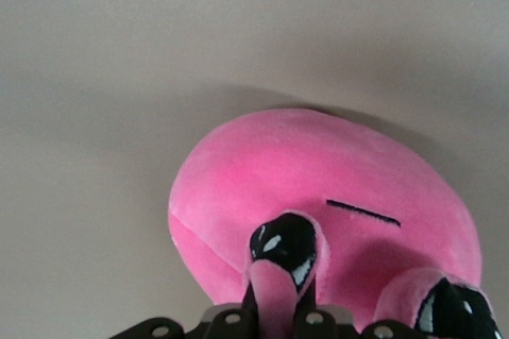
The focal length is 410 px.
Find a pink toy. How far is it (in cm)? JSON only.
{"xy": [383, 233], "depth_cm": 18.4}
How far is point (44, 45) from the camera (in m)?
0.283
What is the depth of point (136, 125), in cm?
30.4
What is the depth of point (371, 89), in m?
0.295
